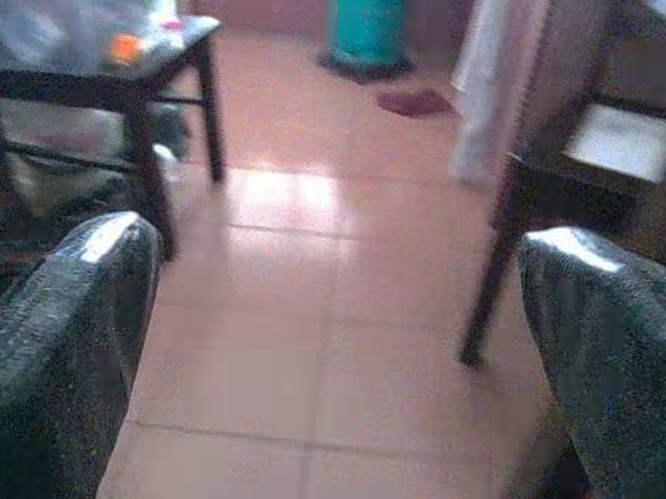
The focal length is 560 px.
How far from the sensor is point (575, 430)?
0.09 m

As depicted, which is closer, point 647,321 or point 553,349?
point 647,321

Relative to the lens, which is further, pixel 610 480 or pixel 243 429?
pixel 243 429

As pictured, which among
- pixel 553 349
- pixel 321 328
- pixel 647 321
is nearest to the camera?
pixel 647 321

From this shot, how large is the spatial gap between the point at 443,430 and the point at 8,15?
100.1cm

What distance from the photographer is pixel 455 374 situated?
102.4cm

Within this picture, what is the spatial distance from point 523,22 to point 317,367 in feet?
2.67

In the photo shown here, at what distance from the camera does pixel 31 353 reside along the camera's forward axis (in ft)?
0.20

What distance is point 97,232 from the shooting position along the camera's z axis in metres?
0.08

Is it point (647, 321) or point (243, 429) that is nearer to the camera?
point (647, 321)

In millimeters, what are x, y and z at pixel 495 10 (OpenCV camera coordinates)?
(363, -535, 1249)

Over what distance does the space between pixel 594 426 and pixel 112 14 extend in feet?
3.59

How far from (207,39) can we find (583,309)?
1.27 metres

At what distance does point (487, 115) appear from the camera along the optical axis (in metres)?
1.41

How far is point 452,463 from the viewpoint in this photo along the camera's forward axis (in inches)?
35.14

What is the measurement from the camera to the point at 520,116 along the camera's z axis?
119.5cm

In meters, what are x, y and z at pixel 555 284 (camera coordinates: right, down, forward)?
(0.035, 0.006, 0.091)

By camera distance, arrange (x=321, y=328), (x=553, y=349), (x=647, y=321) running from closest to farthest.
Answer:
(x=647, y=321) < (x=553, y=349) < (x=321, y=328)

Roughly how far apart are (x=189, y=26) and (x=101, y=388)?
127.2 cm

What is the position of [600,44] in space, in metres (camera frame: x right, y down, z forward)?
(0.466, -0.357, 0.980)

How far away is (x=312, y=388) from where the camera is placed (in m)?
0.99

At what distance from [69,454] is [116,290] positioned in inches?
0.87

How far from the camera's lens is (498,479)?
87.6cm
